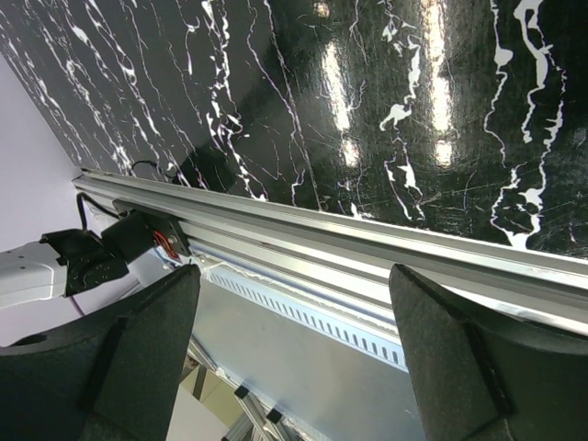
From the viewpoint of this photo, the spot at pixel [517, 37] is 145 mm away.
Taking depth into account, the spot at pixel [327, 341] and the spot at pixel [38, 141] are 666 mm apart.
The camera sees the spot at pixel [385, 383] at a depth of 376 mm.
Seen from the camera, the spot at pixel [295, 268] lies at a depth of 364 mm.
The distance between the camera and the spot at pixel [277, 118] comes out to 258 mm.
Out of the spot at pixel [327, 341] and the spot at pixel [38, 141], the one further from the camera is the spot at pixel [38, 141].
